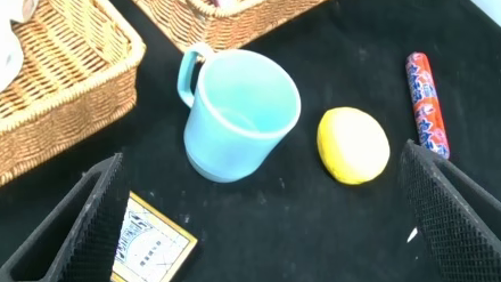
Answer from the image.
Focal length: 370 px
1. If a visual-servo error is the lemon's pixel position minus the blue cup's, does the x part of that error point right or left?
right
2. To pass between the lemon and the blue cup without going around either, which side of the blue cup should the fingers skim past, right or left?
right
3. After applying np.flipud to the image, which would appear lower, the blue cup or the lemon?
the blue cup
